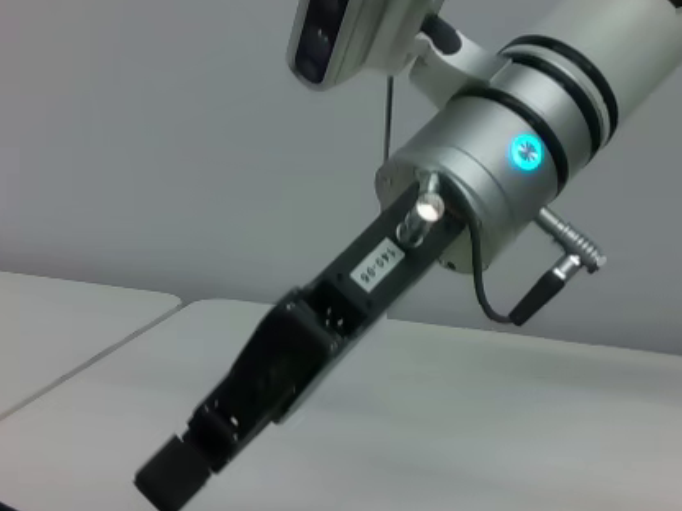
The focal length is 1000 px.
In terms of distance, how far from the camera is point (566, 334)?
831 millimetres

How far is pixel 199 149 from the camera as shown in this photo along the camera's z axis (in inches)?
33.97

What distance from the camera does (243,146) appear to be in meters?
0.854

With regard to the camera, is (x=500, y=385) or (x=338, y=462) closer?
(x=338, y=462)

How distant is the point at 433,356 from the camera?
749 millimetres

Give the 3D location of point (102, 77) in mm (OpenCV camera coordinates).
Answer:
(-210, -157, 865)

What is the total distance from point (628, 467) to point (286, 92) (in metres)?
0.416

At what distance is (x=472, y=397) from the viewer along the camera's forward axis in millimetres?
674

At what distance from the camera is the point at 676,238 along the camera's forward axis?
79.8cm

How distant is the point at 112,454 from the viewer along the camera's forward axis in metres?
0.553

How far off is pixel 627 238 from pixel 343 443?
0.335 m

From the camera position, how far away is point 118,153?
34.58 inches

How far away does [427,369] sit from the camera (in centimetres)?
72.0

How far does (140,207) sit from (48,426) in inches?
13.19

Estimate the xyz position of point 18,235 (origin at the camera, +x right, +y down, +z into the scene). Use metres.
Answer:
(-0.300, -0.019, 0.916)

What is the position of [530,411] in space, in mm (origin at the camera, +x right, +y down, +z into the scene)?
(120, 100, 653)

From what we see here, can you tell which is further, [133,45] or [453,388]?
[133,45]

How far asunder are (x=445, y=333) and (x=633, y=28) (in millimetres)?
402

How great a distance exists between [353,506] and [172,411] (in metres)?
0.154

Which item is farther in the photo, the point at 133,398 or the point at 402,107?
the point at 402,107

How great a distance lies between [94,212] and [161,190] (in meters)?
0.070
